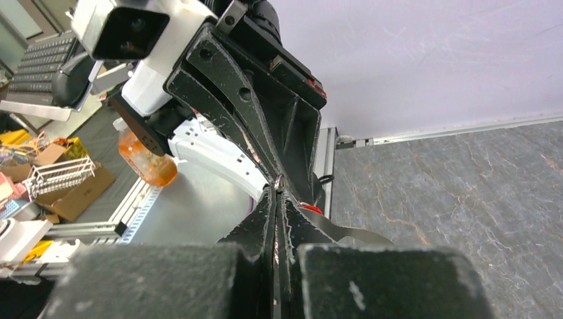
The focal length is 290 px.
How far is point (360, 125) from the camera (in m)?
0.716
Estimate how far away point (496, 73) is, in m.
0.572
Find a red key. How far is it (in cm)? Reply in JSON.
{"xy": [311, 208], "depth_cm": 17.5}
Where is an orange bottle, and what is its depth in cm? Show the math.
Position in the image: (142, 159)
Edges: (118, 143), (173, 179)
Size in pixels = √((173 − 118)² + (179 − 143)²) = 66 px
True size ≈ 16.5 cm
Depth = focal length × true size / size in pixels = 290 × 16.5 / 66 = 72.5 cm
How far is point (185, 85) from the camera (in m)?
0.183
